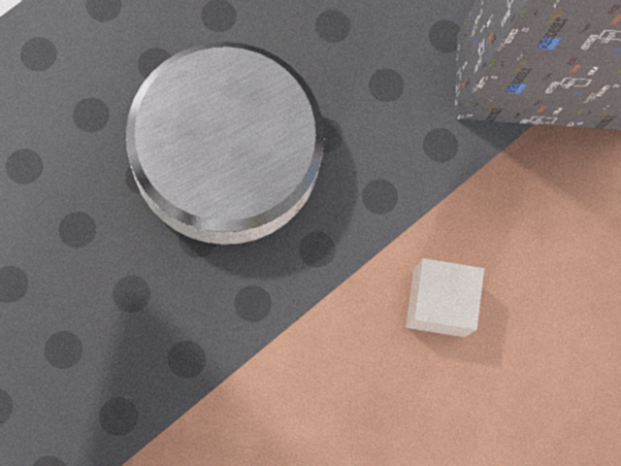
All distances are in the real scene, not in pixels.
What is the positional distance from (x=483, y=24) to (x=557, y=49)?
4.4 cm

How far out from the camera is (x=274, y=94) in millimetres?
488

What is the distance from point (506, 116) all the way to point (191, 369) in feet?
0.601

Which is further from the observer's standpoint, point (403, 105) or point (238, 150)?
point (403, 105)

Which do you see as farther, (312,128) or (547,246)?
(547,246)

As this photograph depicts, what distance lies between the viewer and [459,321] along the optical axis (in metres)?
0.480

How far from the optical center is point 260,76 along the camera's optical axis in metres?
0.489

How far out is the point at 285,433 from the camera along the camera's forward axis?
1.616 ft

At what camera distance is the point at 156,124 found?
48.2 centimetres

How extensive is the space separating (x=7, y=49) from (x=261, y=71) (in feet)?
0.404

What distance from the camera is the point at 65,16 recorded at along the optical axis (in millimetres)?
526

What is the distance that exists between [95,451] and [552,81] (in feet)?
0.818

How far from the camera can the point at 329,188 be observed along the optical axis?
20.35 inches

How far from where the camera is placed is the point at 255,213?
47.6cm

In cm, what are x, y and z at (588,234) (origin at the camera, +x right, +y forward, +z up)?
(12.8, 52.0, -0.1)

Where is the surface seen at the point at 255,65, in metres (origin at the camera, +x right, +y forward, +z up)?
(-0.024, 0.490, 0.072)
